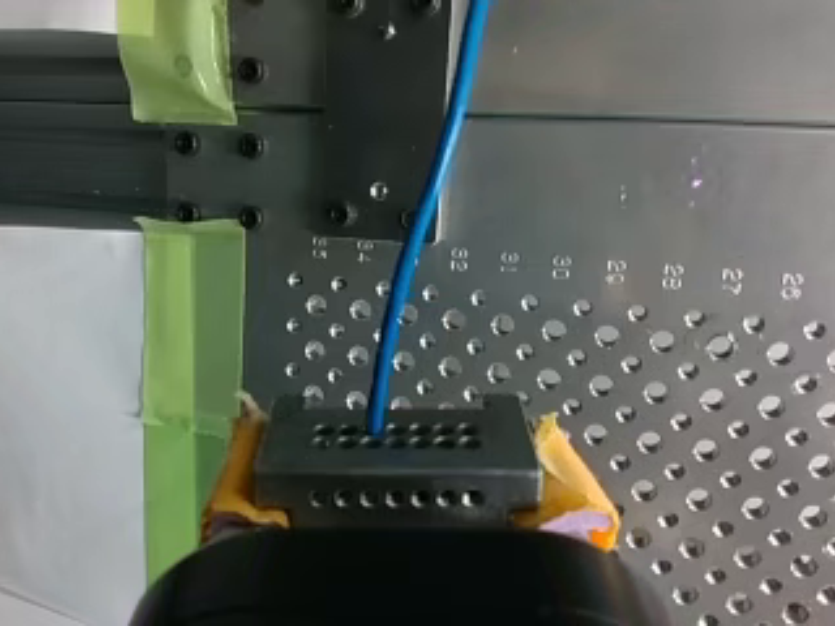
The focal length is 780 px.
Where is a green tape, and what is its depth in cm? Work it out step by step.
Location: (173, 32)
Opposite edges: (123, 62), (228, 62)
Apparent span = 228 − 123 = 105 px
Physical span ≈ 4.7 cm
Depth = focal length × physical span / apparent span = 780 × 4.7 / 105 = 34.9 cm
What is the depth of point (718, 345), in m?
0.29
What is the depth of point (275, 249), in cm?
33.6
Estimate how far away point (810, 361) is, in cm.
28.3
